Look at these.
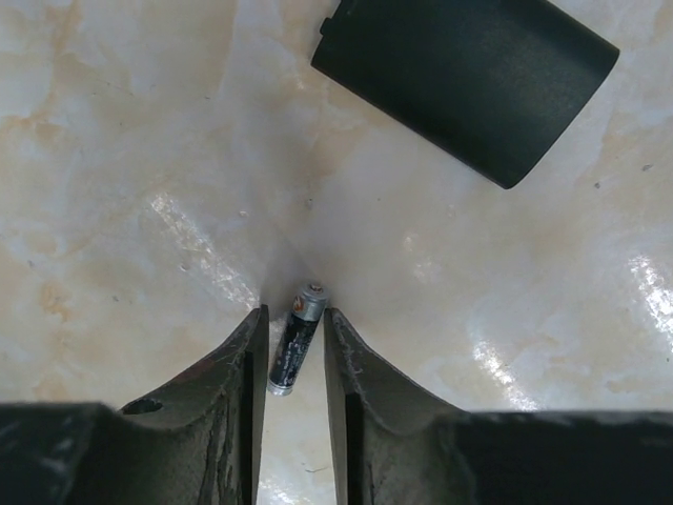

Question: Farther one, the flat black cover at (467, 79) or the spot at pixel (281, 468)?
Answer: Farther: the spot at pixel (281, 468)

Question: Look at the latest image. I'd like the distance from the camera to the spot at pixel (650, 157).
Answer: Approximately 5.0 inches.

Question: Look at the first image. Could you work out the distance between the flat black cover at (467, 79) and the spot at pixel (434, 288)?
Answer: About 2.5 inches, straight-line.

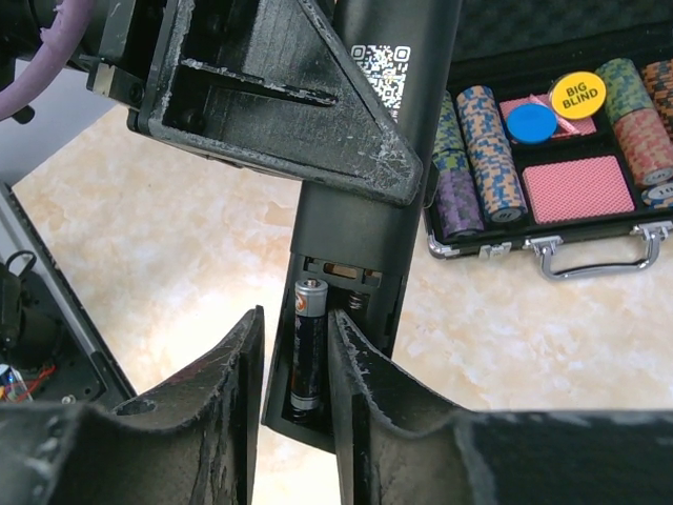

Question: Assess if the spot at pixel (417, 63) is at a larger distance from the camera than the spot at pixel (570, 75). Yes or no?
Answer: No

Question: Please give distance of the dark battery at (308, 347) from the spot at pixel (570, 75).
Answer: Roughly 19.5 inches in a straight line.

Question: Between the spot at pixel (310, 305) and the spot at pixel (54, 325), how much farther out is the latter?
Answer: The spot at pixel (54, 325) is 13.6 inches farther back.

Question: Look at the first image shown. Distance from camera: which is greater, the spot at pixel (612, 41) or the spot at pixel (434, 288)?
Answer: The spot at pixel (434, 288) is farther.

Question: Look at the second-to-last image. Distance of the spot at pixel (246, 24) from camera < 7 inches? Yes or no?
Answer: Yes

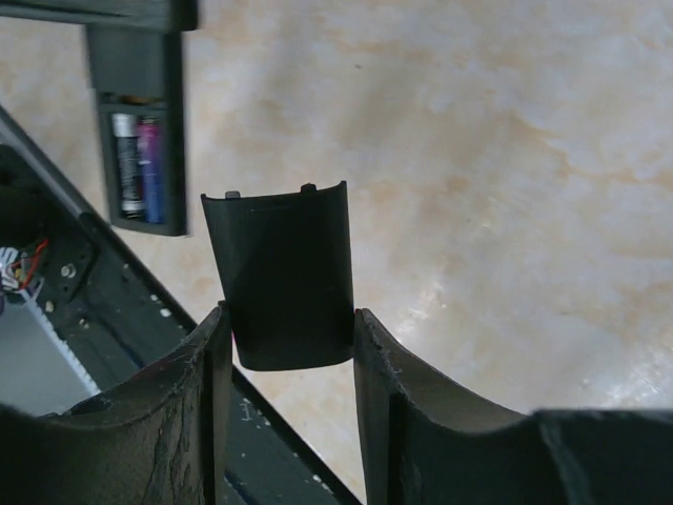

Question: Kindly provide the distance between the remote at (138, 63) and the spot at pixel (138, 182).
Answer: Around 1.9 inches, point to point.

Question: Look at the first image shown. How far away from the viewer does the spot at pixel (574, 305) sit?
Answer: Roughly 5.8 inches from the viewpoint.

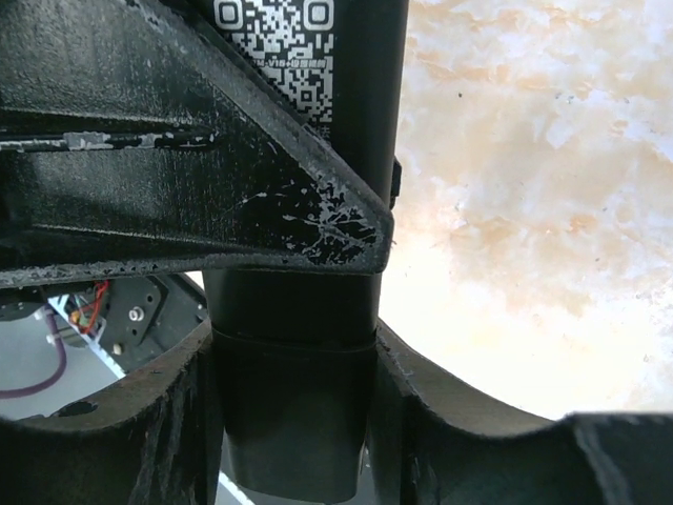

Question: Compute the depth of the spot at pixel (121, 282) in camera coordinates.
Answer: The camera is 16.3 inches from the spot at pixel (121, 282).

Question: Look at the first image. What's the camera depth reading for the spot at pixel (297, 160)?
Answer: It's about 5.1 inches away.

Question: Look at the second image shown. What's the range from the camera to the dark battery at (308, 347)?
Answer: Roughly 5.6 inches from the viewpoint.

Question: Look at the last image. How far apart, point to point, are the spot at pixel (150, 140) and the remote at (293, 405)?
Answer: Just about 2.8 inches.

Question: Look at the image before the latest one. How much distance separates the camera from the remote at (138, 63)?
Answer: Somewhere near 6.5 inches.

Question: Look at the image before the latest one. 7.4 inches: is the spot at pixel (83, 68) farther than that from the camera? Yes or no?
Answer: Yes

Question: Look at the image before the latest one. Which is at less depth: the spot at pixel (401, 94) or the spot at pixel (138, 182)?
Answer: It looks like the spot at pixel (138, 182) is nearer.

